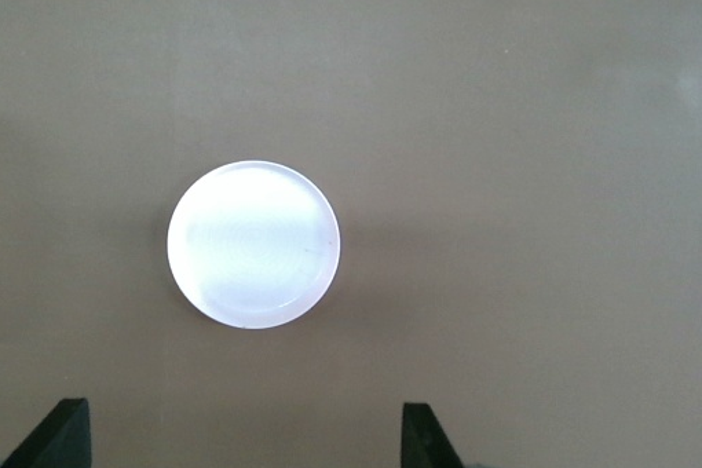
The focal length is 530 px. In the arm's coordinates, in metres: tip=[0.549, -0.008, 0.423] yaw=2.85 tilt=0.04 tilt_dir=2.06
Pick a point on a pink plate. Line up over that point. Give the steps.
Pink plate: pixel (253, 241)
Going straight down, the gripper lands at: (261, 220)
Offset right in the picture ~ -0.009 m
Offset up in the picture ~ -0.023 m
Picture right, in the arm's axes = (cos(yaw), sin(yaw)) = (cos(2.85), sin(2.85)) = (-0.958, 0.287)
Picture up, in the arm's axes = (-sin(yaw), cos(yaw)) = (-0.287, -0.958)
Move = offset right * picture right + offset up * picture up = -0.009 * (-0.958, 0.287) + (-0.023) * (-0.287, -0.958) = (0.015, 0.019) m
Target = tip + move = (0.549, -0.008) + (0.015, 0.019) = (0.564, 0.011) m
Length of the move = sqrt(0.015**2 + 0.019**2) = 0.024 m
Lined up before moving (within 0.02 m)? 0.024 >= 0.02, so no
